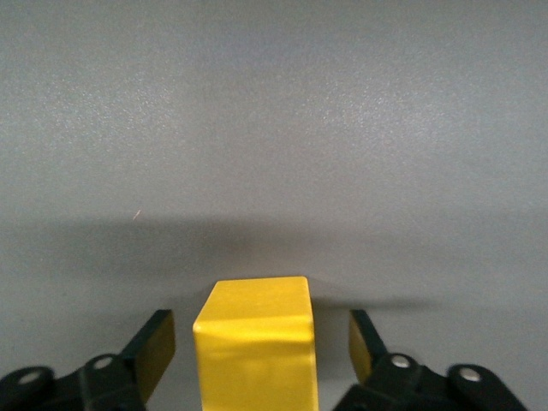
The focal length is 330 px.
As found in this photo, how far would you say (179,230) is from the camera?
0.590ft

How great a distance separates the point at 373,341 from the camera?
0.122 meters

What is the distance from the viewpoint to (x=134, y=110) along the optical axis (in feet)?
0.567

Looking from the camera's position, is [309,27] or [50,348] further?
[50,348]

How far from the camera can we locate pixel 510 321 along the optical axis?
0.603 feet

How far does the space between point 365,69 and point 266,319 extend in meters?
0.131

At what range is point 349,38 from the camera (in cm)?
16.8

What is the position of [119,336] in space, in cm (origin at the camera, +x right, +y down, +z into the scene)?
(-8.9, 7.4, 18.7)

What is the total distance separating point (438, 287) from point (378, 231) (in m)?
0.047

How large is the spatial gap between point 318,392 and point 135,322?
0.368 ft

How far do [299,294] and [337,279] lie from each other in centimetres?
3.5

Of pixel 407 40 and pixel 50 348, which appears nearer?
pixel 407 40

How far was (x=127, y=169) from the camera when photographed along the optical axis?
176 millimetres

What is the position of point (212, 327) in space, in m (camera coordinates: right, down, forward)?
(-0.025, 0.048, 0.130)

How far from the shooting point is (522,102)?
17.0cm

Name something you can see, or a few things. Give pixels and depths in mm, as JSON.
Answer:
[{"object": "yellow block", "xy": [255, 343], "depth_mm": 129}]

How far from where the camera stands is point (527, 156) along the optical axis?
0.569 feet
